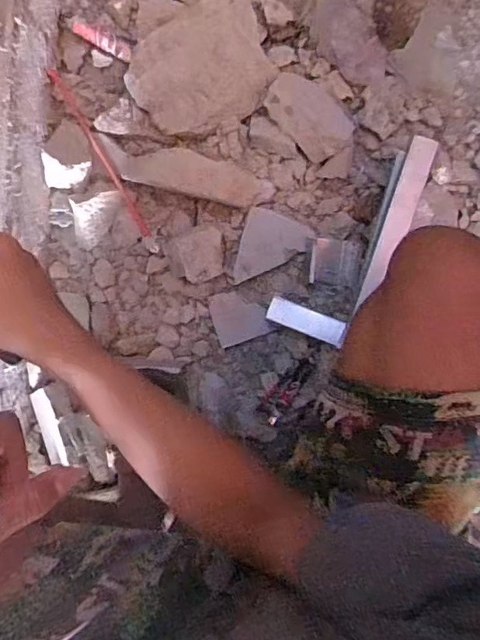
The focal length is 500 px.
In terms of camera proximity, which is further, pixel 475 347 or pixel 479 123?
pixel 479 123

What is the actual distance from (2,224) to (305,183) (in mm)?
410

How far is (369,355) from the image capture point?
1.422 feet

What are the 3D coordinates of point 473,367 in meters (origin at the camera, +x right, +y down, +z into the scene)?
(0.188, 0.038, 0.401)

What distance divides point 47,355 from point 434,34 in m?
0.71

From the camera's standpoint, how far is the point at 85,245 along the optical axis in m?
0.73

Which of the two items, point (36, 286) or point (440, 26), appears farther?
point (440, 26)

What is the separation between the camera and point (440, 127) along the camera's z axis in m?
0.69

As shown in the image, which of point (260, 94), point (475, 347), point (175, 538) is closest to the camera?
point (475, 347)

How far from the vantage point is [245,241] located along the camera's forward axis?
72.3 centimetres

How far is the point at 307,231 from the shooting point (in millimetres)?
706

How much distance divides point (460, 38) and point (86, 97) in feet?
1.80

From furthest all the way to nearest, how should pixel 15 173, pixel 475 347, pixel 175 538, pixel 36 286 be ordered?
pixel 15 173, pixel 175 538, pixel 475 347, pixel 36 286

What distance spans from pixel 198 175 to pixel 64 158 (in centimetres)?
19.3

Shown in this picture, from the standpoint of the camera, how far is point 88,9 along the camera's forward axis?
2.366 feet

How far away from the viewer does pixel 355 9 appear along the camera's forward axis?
0.68 m

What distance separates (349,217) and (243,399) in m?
0.31

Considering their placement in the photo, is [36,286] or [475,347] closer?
[36,286]

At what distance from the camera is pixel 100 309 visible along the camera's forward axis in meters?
0.74

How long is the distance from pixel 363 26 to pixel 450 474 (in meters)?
0.59

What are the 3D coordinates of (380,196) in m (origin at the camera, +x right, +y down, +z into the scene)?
(0.201, -0.176, 0.708)

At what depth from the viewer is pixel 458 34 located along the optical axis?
2.358ft

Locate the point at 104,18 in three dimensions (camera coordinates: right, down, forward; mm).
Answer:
(-195, -435, 717)
